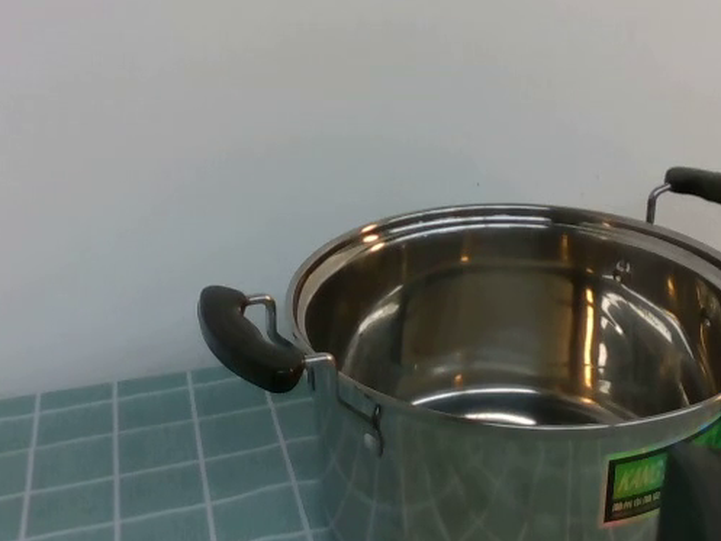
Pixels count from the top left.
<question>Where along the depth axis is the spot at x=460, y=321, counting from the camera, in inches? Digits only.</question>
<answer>22.3</answer>
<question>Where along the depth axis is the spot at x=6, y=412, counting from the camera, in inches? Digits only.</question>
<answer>23.6</answer>
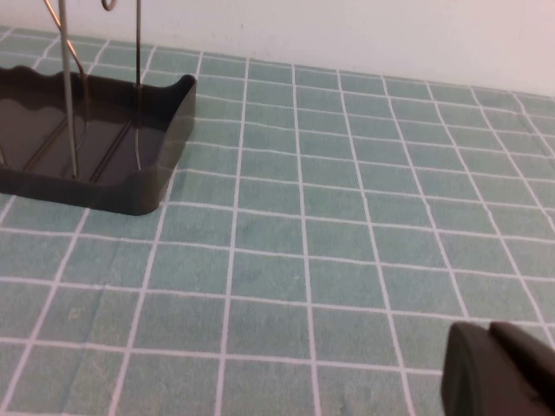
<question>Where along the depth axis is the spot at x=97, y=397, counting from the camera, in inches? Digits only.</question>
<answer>9.8</answer>
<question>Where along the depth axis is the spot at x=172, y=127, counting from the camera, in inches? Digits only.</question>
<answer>14.6</answer>
